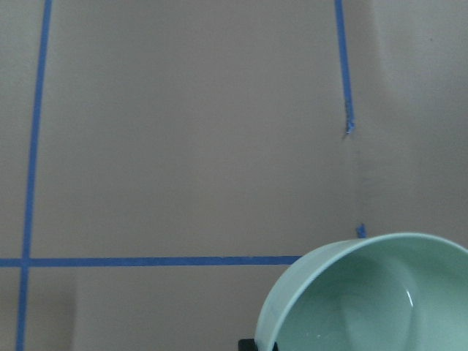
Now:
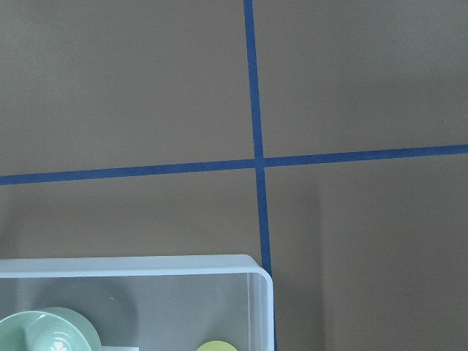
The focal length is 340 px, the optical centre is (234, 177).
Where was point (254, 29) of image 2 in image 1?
[42, 141]
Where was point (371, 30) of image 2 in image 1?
[143, 147]
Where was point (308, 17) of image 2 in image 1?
[90, 133]
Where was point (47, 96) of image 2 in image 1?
out of view
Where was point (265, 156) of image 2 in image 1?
[31, 256]
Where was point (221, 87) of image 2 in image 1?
[4, 190]
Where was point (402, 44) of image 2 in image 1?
[169, 161]
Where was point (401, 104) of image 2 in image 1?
[162, 215]
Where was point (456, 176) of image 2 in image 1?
[206, 287]
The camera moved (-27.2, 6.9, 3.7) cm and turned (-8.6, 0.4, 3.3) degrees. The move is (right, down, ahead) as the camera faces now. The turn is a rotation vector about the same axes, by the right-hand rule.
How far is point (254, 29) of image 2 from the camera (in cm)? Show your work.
In image 1: (42, 141)
Lens distortion: small
Corrected for the turn = (42, 141) rotated by (8.6, -0.4, -3.3) degrees = (31, 100)
Shift in x = 31 - 254 = -223 px
Pixels from centre = 31 - 234 = -203 px
Depth = (focal length * move right - pixels from centre * move ahead) / shift = (340 * (-27.2) - (-203) * 3.7) / (-223) = (-9248 - (-751.1)) / (-223) = -8496.9 / (-223) = 38.1 cm
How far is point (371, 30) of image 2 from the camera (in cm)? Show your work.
In image 1: (143, 147)
Lens distortion: small
Corrected for the turn = (143, 147) rotated by (8.6, -0.4, -3.3) degrees = (135, 100)
Shift in x = 135 - 371 = -236 px
Pixels from centre = 135 - 234 = -99 px
Depth = (focal length * move right - pixels from centre * move ahead) / shift = (340 * (-27.2) - (-99) * 3.7) / (-236) = (-9248 - (-366.3)) / (-236) = -8881.7 / (-236) = 37.6 cm
